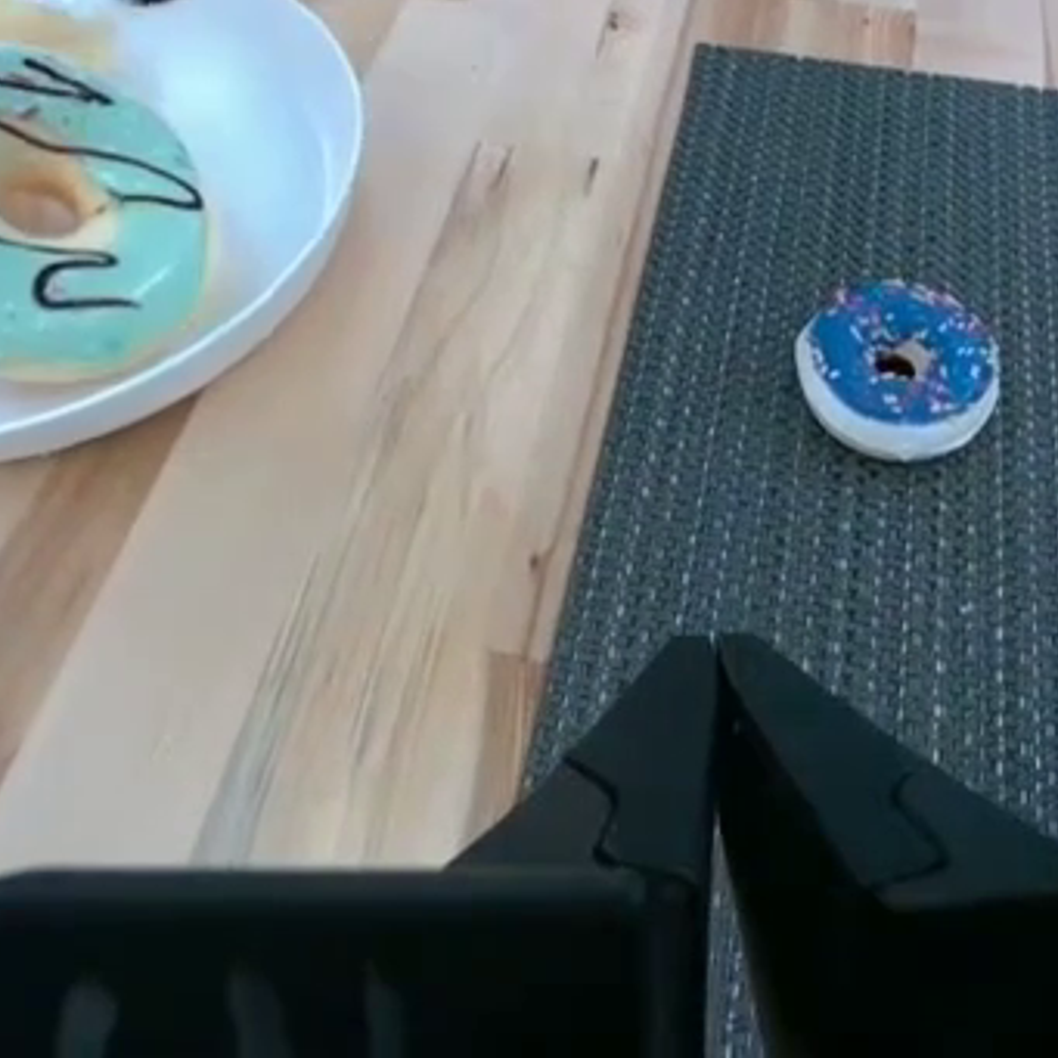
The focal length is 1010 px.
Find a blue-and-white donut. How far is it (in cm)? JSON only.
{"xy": [901, 355], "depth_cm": 24.8}
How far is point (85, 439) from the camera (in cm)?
23.5
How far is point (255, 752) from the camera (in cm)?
20.6
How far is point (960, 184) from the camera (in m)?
0.302
